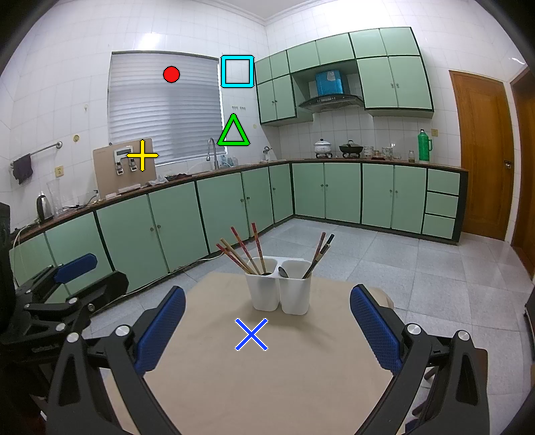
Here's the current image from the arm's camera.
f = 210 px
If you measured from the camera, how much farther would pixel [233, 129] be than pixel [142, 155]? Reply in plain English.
106.4cm behind.
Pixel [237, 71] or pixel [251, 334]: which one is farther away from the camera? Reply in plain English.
It's pixel [237, 71].
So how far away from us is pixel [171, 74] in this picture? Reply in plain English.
That's 164.2cm.
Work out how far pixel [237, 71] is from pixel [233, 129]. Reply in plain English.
94.8cm
